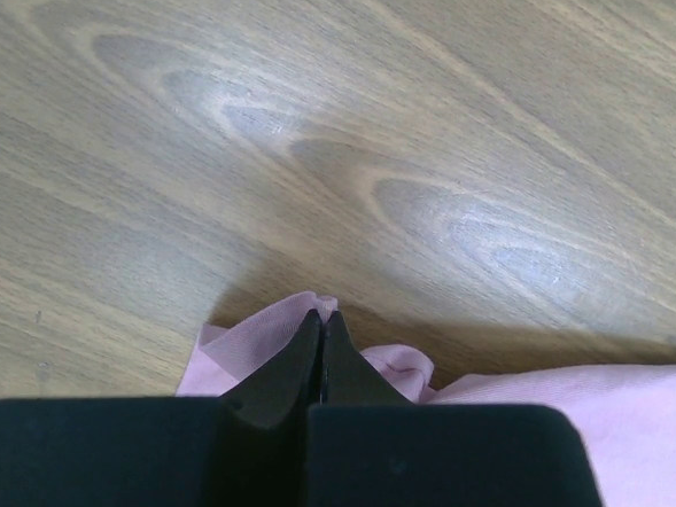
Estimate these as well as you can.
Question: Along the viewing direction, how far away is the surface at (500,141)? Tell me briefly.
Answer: The camera is 17.6 centimetres from the surface at (500,141).

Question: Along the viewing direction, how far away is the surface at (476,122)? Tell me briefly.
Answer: The camera is 17.4 centimetres from the surface at (476,122).

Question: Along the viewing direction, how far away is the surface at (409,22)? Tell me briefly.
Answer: The camera is 16.5 centimetres from the surface at (409,22).

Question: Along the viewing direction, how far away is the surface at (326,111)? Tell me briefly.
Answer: The camera is 17.0 centimetres from the surface at (326,111).

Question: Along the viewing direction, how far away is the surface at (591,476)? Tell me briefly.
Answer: The camera is 3.1 centimetres from the surface at (591,476).

